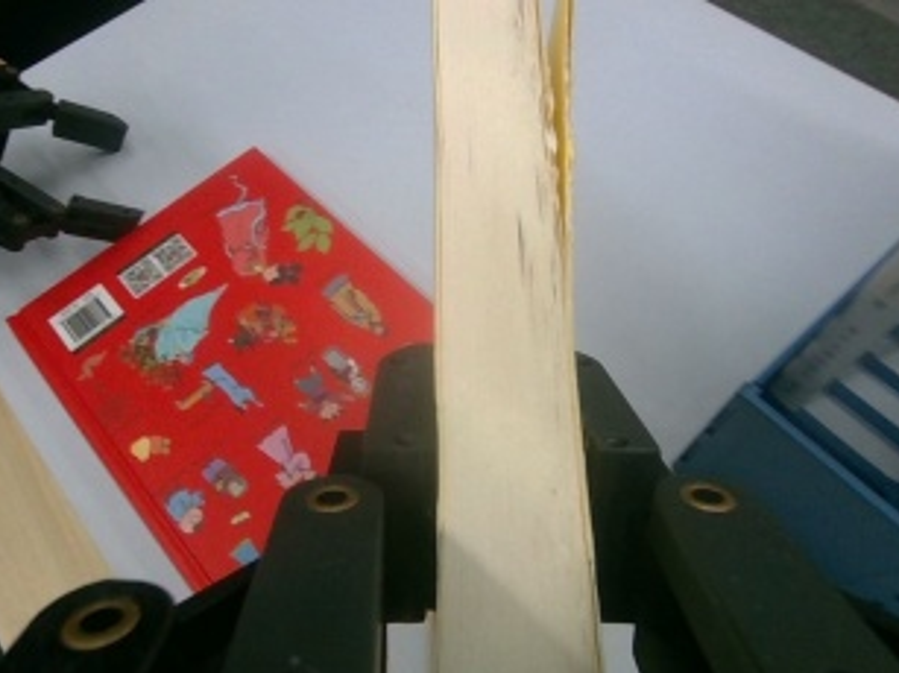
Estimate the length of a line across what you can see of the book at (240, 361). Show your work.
Real span: about 17.5 cm
Edge pixels: (103, 458), (383, 261)
Apparent span = sqrt((383 - 103)^2 + (458 - 261)^2) = 342 px
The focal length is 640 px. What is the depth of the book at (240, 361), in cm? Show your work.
Distance = focal length * real span / apparent span = 640 * 17.5 / 342 = 32.7 cm
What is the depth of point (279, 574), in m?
0.060
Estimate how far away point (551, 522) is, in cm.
7.7
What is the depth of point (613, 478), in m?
0.079
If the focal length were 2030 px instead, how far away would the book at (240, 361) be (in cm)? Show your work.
Distance = focal length * real span / apparent span = 2030 * 17.5 / 342 = 103.9 cm
